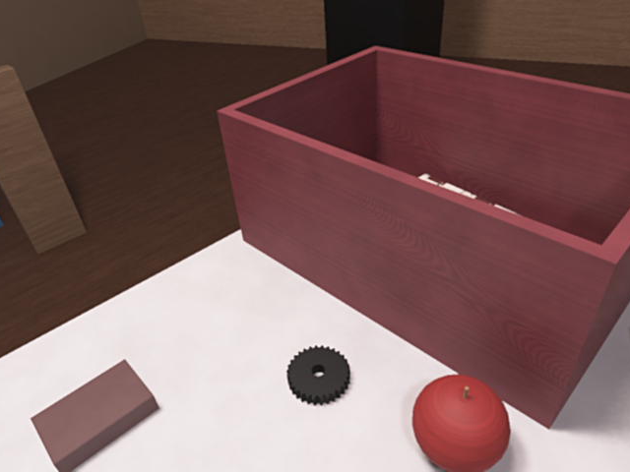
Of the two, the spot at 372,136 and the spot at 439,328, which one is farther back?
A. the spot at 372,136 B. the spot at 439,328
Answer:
A. the spot at 372,136
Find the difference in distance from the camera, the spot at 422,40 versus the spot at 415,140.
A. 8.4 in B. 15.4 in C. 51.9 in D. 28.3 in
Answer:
C. 51.9 in
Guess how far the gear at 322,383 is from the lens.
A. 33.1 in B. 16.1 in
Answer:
B. 16.1 in
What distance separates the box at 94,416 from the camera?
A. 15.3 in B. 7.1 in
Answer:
A. 15.3 in
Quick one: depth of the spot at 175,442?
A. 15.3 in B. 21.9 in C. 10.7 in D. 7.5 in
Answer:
A. 15.3 in
